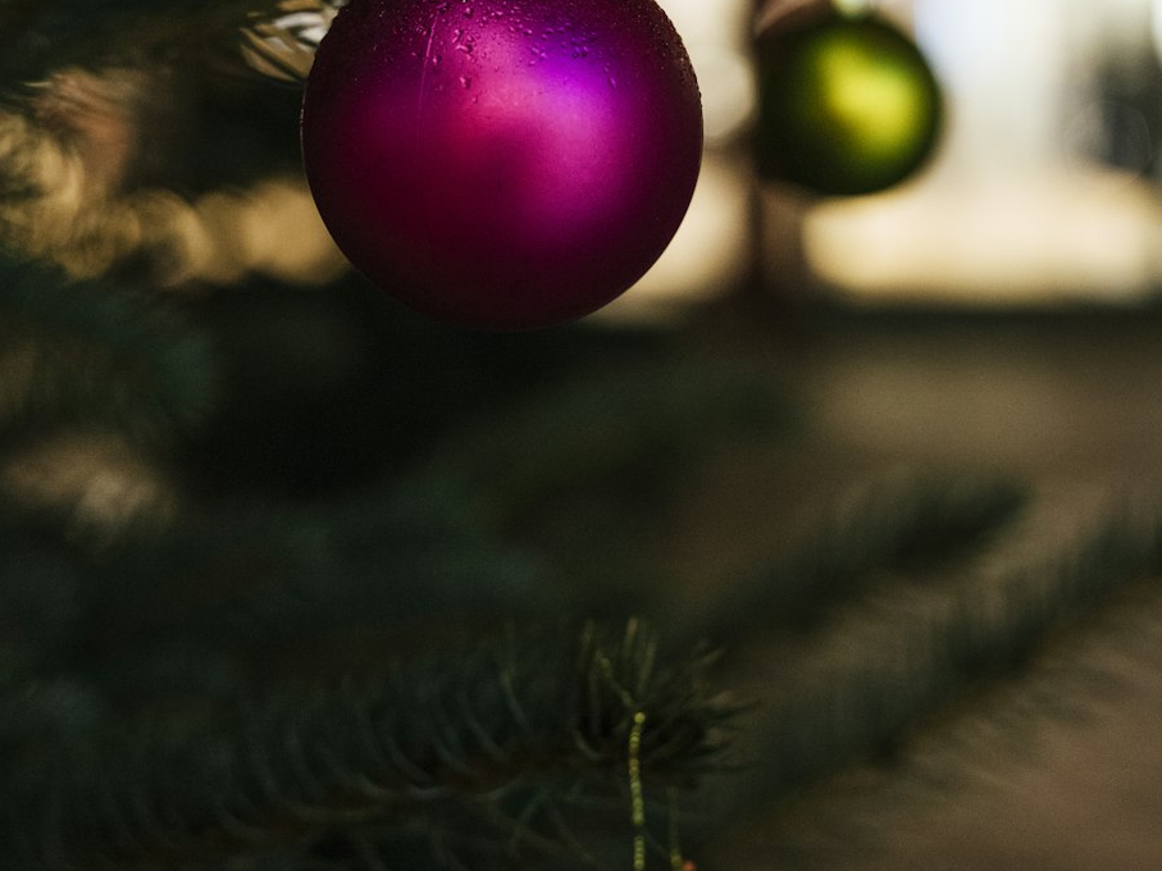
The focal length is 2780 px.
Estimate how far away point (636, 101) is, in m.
0.509
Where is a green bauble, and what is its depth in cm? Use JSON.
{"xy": [843, 104], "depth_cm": 79.9}
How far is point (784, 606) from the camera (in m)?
0.799
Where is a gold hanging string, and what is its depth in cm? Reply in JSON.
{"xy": [636, 811], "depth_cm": 55.2}
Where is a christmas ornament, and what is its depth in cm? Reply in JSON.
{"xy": [504, 108], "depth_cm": 50.2}
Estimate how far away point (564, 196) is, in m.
0.503
